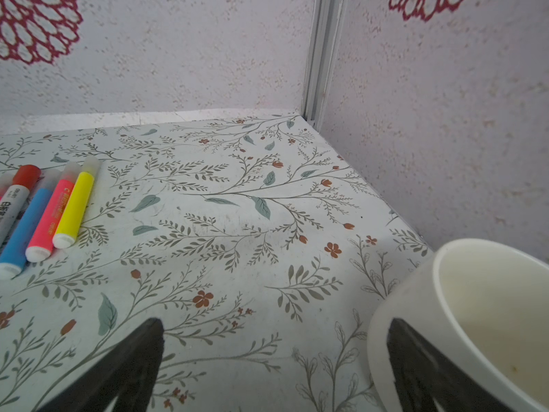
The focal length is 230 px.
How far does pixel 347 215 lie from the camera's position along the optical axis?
0.269m

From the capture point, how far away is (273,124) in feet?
1.411

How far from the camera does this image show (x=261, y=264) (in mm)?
215

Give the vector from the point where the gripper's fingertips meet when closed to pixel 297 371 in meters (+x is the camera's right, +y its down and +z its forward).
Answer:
(0.016, 0.057, 0.063)

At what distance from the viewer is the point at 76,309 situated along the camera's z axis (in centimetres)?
17.6

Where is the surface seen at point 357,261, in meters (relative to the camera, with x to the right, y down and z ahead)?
(0.081, 0.051, 0.225)

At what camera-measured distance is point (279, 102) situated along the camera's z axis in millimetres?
495

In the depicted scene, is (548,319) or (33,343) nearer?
(548,319)

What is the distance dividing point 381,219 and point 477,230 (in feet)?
0.329

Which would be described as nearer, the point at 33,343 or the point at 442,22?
the point at 33,343

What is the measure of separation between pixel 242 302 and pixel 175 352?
0.055m

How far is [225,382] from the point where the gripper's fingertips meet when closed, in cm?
8.7

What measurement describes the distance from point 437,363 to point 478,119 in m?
0.263

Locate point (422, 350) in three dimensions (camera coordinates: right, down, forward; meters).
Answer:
(0.048, 0.043, 0.075)

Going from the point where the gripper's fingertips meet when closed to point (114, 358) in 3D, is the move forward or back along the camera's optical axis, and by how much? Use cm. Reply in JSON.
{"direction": "back", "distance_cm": 2.4}

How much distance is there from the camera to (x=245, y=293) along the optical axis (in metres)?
0.194

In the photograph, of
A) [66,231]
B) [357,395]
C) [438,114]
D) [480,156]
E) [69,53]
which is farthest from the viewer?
[69,53]

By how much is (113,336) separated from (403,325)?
0.610 feet

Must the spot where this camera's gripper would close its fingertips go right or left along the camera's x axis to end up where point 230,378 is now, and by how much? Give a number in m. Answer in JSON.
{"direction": "left", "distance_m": 0.029}

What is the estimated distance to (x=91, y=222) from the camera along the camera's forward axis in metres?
0.236

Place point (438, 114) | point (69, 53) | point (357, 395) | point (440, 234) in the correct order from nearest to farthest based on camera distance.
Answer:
point (357, 395) → point (438, 114) → point (440, 234) → point (69, 53)

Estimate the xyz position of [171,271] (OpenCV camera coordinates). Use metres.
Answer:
(-0.090, 0.053, 0.204)

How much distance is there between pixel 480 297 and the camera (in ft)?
0.473

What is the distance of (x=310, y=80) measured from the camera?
0.470 m

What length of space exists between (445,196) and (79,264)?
390 millimetres

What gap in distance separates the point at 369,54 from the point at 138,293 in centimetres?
42.0

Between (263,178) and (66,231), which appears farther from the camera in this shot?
(263,178)
